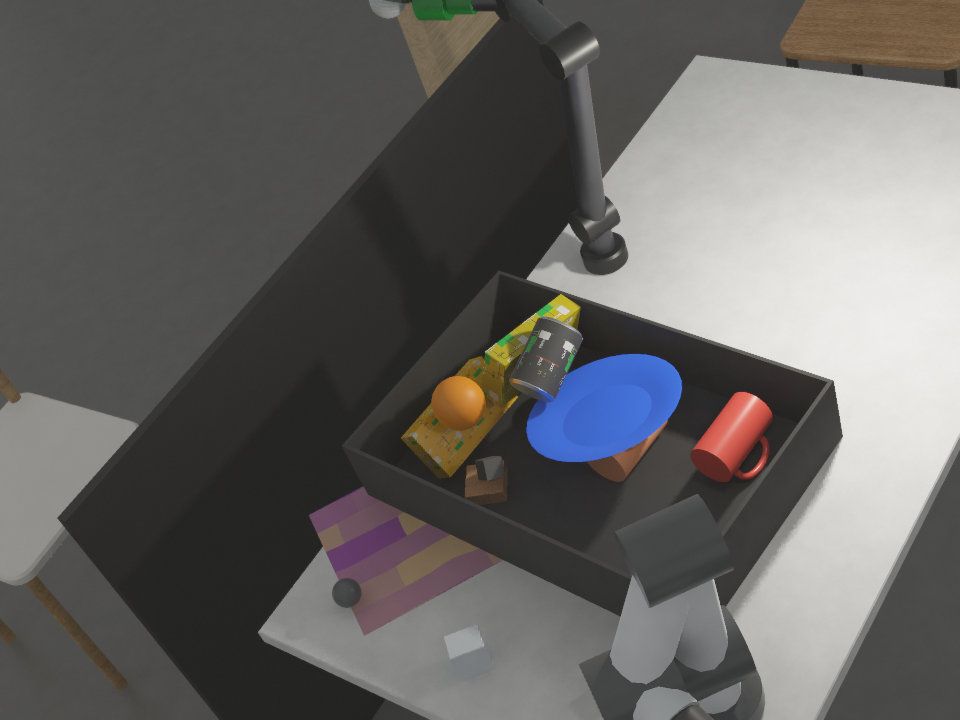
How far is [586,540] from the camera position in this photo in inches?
80.39

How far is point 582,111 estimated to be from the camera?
2.136m

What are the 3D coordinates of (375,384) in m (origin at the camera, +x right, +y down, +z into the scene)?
(-0.201, 0.047, 2.759)

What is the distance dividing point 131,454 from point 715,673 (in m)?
1.047

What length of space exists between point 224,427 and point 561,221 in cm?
103.6

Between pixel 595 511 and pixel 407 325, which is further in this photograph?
pixel 407 325

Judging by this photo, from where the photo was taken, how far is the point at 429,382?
88.63 inches

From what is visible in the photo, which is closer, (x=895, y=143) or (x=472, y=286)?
(x=895, y=143)

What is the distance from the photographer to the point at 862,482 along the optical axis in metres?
1.981

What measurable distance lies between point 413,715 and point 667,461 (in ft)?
3.775

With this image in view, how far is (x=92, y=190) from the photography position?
473.5 centimetres

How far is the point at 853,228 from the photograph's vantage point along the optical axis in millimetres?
2325

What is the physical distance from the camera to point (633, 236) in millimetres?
2463

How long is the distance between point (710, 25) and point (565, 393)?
254.0 cm

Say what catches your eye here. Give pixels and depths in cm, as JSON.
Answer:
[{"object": "ball", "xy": [346, 592], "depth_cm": 205.5}, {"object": "mug", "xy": [734, 439], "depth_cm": 198.1}]

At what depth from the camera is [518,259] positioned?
3.062m

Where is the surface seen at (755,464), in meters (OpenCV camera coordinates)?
(0.393, 0.149, 2.049)

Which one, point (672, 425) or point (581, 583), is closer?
point (581, 583)
